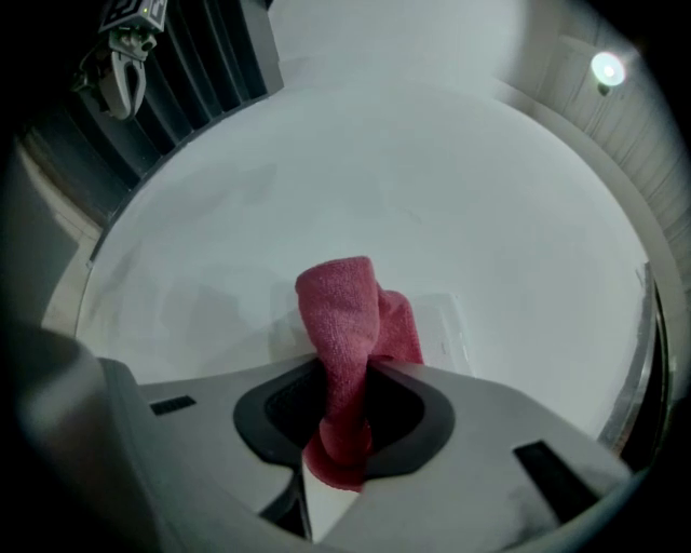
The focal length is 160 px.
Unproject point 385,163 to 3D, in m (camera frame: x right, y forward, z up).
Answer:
(0.062, 0.222, 0.163)

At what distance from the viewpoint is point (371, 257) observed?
15.5 centimetres

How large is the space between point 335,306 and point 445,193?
20.7 centimetres

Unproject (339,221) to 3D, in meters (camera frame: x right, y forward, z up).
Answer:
(-0.007, 0.178, 0.053)

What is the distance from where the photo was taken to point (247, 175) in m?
0.250

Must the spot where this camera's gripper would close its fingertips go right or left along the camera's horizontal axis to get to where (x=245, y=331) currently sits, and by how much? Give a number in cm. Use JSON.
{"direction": "left", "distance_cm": 8.7}

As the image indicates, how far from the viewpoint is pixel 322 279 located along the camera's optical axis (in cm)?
10.1

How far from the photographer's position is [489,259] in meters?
0.142

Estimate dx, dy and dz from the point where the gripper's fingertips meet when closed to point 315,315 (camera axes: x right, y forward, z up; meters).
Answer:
(-0.011, -0.011, 0.025)

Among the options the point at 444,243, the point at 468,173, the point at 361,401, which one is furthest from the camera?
the point at 468,173

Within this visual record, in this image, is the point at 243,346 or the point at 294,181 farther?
the point at 294,181

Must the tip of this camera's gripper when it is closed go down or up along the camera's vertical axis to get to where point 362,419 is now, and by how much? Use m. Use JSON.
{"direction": "down", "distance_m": 0.042}

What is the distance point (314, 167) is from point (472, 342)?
29.9 cm

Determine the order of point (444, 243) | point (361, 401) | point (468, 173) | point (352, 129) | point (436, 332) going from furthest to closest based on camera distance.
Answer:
point (352, 129) → point (468, 173) → point (444, 243) → point (436, 332) → point (361, 401)

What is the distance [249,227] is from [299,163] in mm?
144

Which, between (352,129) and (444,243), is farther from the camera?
(352,129)

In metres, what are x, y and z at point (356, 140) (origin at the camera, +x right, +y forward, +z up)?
(0.021, 0.263, 0.245)

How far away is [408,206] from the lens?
0.180 meters

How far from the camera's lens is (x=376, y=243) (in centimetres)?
16.2

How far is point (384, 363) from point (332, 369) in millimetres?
31

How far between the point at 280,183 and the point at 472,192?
28.5 cm

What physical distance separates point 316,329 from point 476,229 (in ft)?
0.664

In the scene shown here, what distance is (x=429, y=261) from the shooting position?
14.8 cm

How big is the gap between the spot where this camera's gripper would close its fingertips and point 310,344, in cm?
3.1

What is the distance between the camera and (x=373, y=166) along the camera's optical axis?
8.66 inches

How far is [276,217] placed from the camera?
0.191 meters
